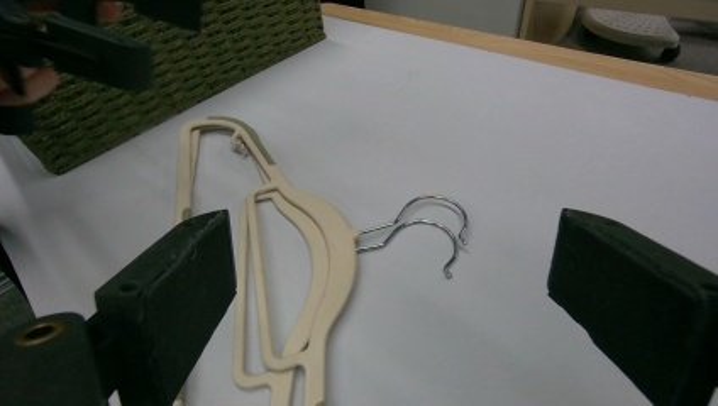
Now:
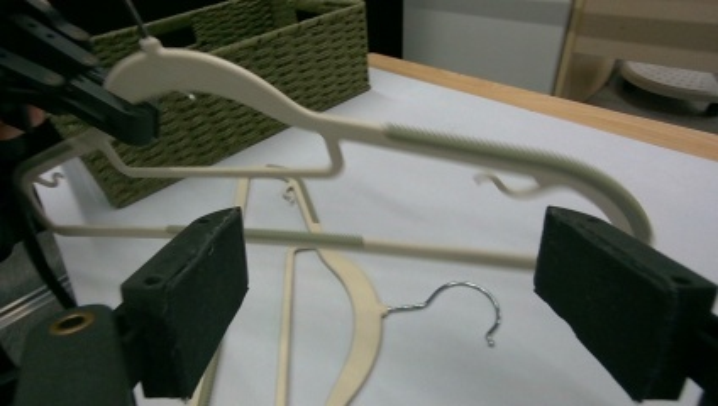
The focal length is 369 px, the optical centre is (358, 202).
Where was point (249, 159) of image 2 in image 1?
[198, 115]
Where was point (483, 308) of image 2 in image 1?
[441, 244]
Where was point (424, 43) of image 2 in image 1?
out of view
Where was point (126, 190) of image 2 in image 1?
[63, 154]
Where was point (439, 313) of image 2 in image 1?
[398, 252]
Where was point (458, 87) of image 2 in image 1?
[416, 32]
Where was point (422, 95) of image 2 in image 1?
[379, 41]
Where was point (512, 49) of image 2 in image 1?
out of view
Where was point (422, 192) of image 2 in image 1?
[380, 136]
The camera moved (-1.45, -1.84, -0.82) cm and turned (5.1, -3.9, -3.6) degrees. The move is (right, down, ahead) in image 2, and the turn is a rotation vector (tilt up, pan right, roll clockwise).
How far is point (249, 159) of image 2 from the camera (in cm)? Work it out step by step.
In image 1: (198, 115)
Lens distortion: small
Corrected for the turn = (198, 115) rotated by (-5.1, 3.9, 3.6) degrees = (234, 142)
Disparity in y = 142 − 159 = -17 px
Pixels from centre = 142 − 202 = -60 px
Depth = (focal length × move down − pixels from centre × move ahead) / disparity = (369 × (-1.84) − (-60) × (-0.82)) / (-17) = (-678.96 − 49.2) / (-17) = -728.16 / (-17) = 42.8 cm
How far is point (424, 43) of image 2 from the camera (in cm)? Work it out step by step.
In image 1: out of view, so can't triangulate
Depth ≈ 171.5 cm
